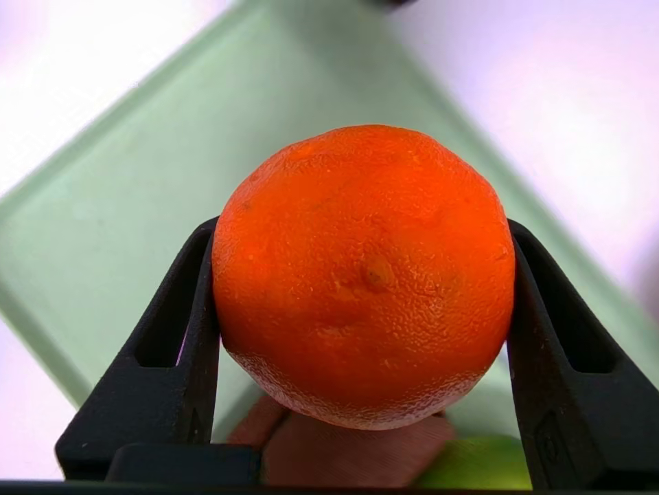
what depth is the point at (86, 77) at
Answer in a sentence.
The camera is separated from the point at (86, 77) by 26.2 centimeters.
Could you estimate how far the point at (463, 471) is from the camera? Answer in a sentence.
The depth at the point at (463, 471) is 20.4 centimeters.
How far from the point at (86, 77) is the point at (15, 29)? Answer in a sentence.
The estimated distance from the point at (86, 77) to the point at (15, 29) is 5.3 centimeters.
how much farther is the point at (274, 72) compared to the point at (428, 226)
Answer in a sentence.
The extra depth of the point at (274, 72) over the point at (428, 226) is 18.2 centimeters.
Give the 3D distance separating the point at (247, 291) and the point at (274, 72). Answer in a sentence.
As the crow flies, the point at (247, 291) to the point at (274, 72) is 21.2 centimeters.
